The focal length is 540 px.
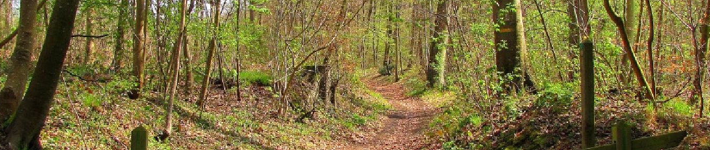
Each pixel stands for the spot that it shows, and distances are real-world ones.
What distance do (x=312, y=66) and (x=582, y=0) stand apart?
8.96 meters

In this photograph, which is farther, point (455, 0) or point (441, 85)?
point (441, 85)

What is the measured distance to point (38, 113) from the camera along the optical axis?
6.82m

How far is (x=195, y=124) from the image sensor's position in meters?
12.6

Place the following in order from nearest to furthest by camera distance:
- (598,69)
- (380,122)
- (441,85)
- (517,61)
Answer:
(598,69), (517,61), (380,122), (441,85)

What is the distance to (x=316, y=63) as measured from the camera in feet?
55.8

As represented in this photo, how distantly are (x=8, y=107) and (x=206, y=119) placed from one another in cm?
571

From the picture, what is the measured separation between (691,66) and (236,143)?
9275mm

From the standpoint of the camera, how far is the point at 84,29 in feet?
58.5

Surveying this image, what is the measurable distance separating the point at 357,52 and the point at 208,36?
15787 millimetres

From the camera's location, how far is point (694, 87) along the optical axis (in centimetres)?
883

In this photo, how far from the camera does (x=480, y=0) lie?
10764mm

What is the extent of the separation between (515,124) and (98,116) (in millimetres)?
7806

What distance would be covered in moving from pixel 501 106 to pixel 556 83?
54.6 inches

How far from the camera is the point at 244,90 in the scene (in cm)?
1711

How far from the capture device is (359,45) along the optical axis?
31780 millimetres

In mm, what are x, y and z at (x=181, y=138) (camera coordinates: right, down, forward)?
(-3522, 1281, 10966)

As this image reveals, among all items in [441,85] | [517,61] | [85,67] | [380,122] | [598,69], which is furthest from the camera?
[441,85]

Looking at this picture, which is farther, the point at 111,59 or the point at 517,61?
the point at 111,59

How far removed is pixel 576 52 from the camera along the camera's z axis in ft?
33.9

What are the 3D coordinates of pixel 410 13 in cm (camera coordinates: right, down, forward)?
(289, -316, 2774)

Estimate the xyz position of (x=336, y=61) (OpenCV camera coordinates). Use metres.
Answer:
(-0.64, -0.46, 18.40)

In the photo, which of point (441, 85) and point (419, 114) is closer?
point (419, 114)
